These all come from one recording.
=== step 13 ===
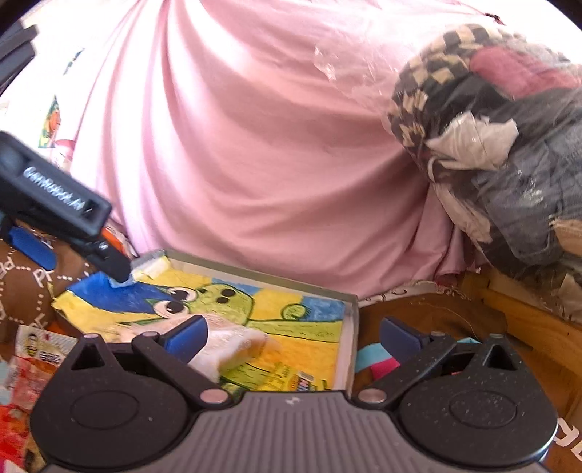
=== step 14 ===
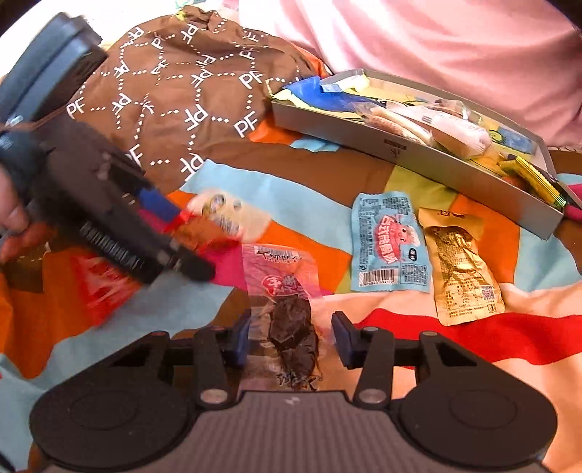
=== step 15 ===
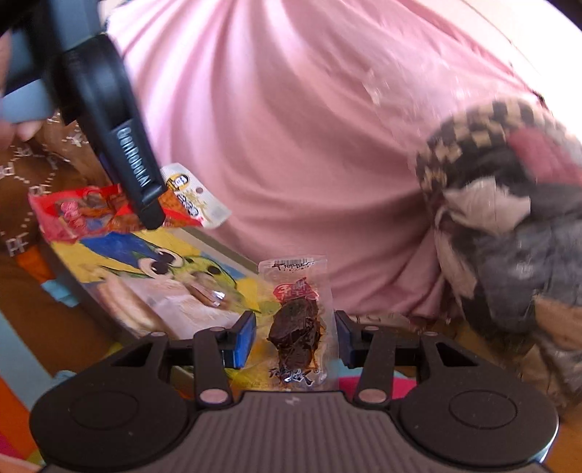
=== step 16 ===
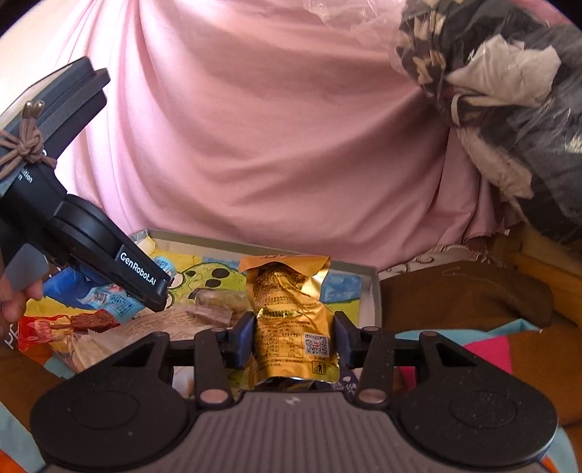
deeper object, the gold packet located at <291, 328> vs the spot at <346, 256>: the spot at <346, 256>
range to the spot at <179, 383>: 12.9 cm
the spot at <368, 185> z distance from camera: 37.7 cm
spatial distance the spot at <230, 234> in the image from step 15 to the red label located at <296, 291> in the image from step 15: 31.5 cm
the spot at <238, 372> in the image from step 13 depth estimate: 25.7 cm
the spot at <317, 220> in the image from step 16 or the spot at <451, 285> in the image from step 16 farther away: the spot at <317, 220> in the image from step 16
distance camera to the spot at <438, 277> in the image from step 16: 26.4 cm
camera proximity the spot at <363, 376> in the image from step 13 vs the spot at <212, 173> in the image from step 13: the spot at <363, 376> in the image from step 13
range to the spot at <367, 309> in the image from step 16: 27.2 cm
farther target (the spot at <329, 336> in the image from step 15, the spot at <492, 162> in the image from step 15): the spot at <492, 162> in the image from step 15
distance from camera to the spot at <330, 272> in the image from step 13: 44.8 cm
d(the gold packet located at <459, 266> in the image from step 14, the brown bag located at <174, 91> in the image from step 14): 37.6 cm
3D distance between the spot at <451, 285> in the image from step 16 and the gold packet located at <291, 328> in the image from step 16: 19.3 cm
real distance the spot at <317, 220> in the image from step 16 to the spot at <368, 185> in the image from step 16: 9.3 cm
